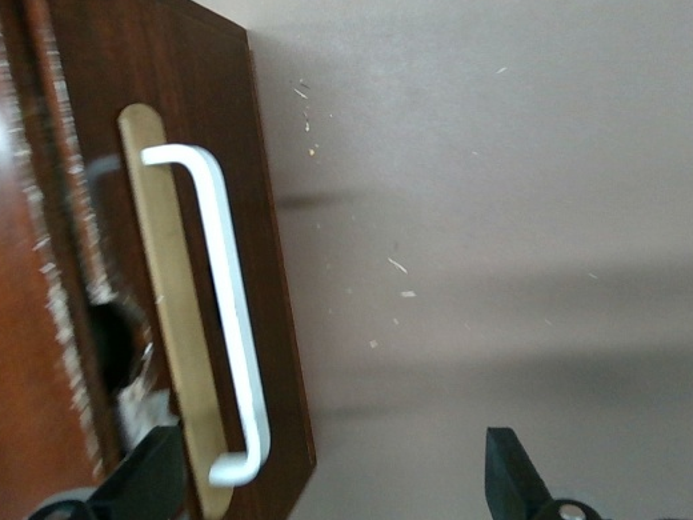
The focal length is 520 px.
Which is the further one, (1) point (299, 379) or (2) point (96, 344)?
(1) point (299, 379)

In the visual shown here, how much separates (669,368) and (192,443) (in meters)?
0.306

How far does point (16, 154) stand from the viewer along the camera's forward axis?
0.616 ft

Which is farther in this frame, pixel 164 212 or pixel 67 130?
pixel 164 212

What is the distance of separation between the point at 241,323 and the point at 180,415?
5.0cm

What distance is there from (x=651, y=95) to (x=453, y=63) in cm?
12.5

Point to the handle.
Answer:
(221, 311)

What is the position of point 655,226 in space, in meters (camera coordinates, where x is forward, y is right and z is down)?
(0.325, 0.201, -0.022)

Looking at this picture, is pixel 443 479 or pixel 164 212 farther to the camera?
pixel 443 479

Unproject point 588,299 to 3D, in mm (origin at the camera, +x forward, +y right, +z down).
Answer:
(345, 165, 27)

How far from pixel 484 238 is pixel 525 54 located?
0.123 m

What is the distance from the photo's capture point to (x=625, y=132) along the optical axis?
319 mm

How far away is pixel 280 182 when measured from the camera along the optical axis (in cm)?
38.3

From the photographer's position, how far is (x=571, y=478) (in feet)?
1.219

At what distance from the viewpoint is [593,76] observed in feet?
1.043

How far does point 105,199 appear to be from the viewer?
0.211 m

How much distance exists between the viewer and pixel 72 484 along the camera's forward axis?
21.1cm

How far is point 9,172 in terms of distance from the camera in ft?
0.622
